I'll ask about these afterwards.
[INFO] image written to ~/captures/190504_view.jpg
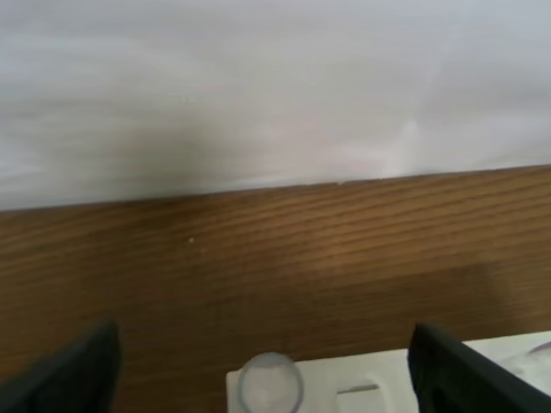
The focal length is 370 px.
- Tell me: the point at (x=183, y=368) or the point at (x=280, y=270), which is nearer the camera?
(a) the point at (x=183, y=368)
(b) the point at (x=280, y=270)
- a
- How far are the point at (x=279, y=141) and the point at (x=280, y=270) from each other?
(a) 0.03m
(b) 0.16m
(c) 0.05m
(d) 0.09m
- d
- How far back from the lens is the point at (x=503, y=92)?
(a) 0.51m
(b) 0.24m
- b
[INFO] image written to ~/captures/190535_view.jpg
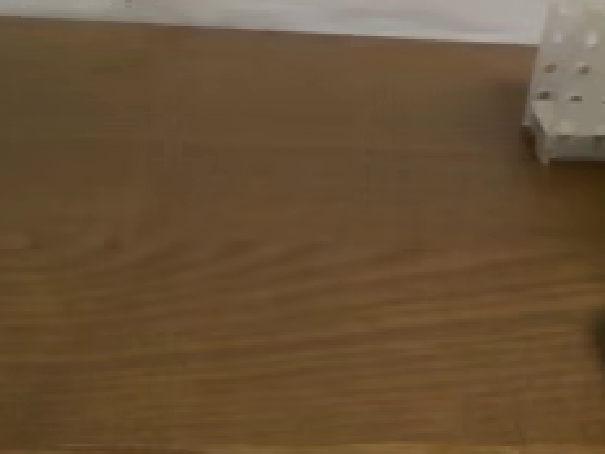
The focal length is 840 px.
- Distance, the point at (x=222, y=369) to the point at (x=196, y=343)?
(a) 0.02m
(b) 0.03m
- a
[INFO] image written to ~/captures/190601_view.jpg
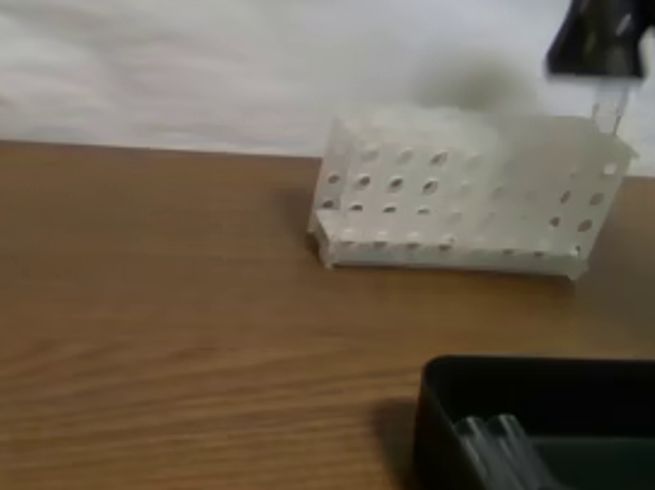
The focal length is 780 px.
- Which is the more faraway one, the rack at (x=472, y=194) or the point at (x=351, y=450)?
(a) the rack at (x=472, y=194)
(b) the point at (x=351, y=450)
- a
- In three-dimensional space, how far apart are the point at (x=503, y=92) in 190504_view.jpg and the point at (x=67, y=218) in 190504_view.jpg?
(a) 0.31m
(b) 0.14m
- a
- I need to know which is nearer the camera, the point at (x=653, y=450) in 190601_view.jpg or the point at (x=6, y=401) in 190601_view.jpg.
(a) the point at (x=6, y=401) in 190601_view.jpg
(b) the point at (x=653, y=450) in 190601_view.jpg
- a
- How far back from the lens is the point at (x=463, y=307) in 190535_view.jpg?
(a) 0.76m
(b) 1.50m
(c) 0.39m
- c
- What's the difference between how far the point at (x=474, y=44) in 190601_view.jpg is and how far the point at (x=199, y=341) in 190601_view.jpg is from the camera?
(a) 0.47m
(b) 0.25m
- b
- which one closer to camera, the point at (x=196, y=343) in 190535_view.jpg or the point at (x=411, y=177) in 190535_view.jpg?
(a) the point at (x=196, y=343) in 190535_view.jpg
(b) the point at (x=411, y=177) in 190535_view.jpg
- a
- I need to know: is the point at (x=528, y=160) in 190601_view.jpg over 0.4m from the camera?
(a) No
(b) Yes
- b
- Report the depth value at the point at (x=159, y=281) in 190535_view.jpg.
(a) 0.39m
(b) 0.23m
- a
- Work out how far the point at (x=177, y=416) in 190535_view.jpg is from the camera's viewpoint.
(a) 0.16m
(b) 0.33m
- b
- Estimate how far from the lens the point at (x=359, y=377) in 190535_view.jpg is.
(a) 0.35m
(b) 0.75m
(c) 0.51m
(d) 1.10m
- a
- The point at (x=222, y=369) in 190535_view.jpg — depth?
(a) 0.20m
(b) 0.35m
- b
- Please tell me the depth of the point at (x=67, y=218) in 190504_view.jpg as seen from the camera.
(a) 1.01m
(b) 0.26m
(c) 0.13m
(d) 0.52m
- b
